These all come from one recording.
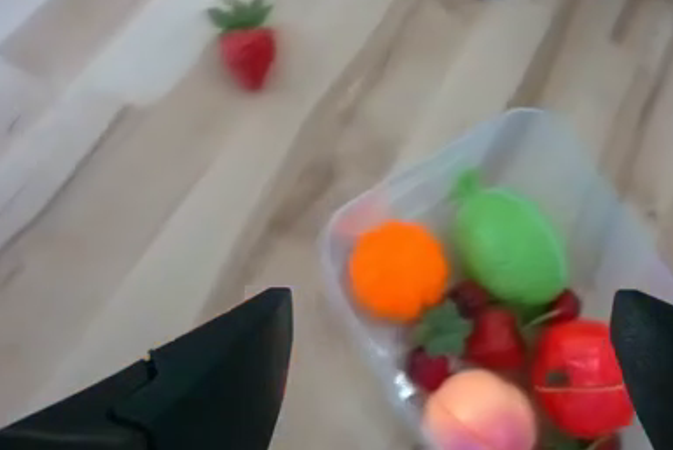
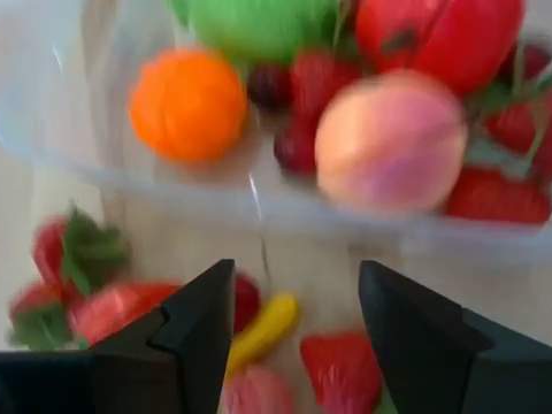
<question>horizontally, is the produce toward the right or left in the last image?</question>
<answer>Left</answer>
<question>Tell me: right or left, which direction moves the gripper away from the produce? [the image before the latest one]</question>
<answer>Left</answer>
